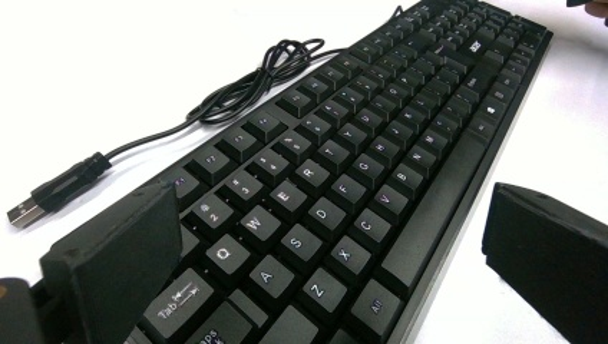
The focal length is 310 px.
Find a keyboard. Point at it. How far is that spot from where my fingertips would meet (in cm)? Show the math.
Where the fingertips would meet: at (330, 192), depth ~ 11.4 cm
Keyboard: at (327, 189), depth ~ 15.5 cm
Ahead = object depth - fingertip depth = 15.5 - 11.4 = 4.1 cm
Right of the fingertips ~ 0.2 cm
Down from the fingertips ~ 0.1 cm
Total distance = sqrt(ahead**2 + right**2 + down**2) = sqrt(4.1**2 + 0.2**2 + 0.1**2) = 4.1 cm
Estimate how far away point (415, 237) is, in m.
0.143
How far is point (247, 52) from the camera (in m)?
0.256
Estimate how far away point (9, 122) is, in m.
0.179
